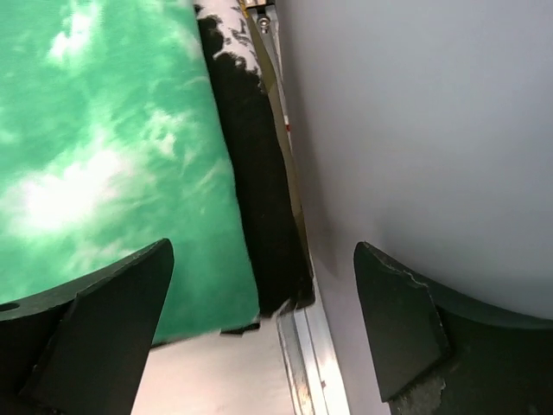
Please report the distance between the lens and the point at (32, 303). 8.0 cm, roughly.
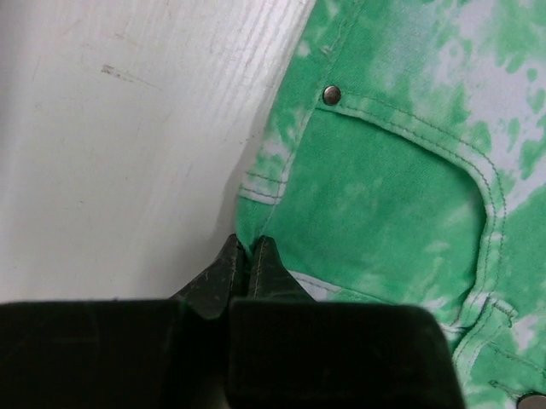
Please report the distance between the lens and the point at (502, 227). 14.6 cm, roughly.
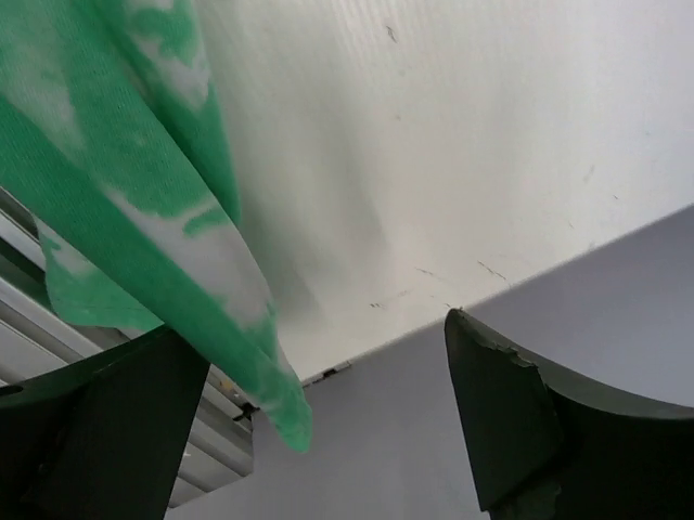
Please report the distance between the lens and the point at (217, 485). 28.9 cm, roughly.
